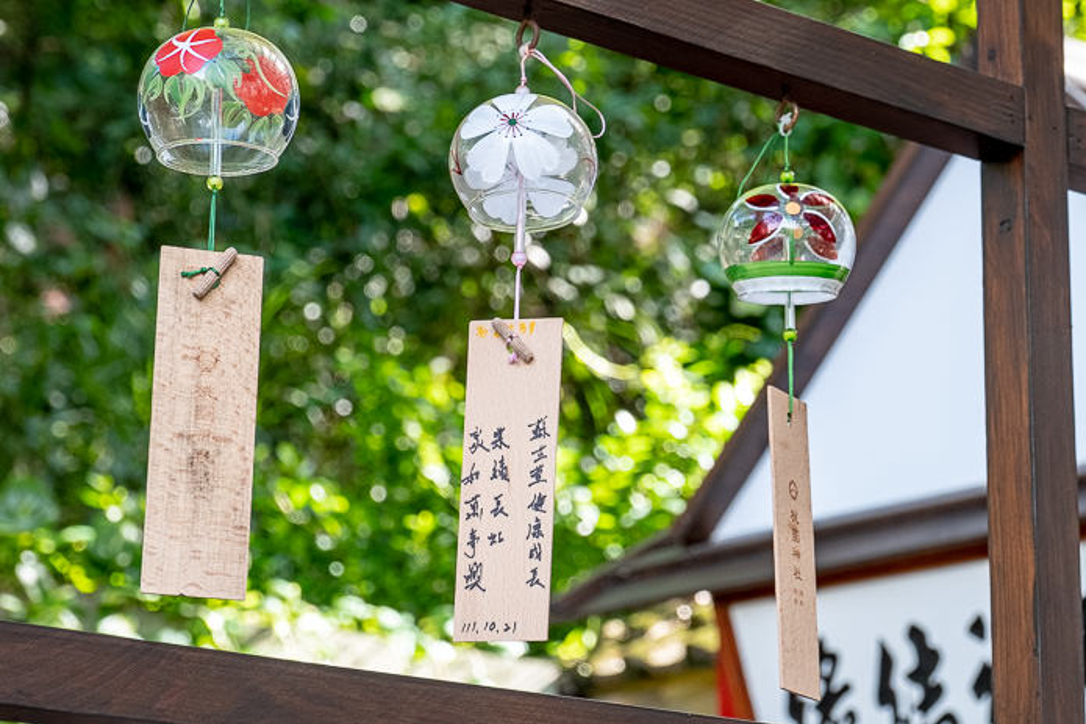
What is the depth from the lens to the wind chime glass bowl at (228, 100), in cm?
215.4
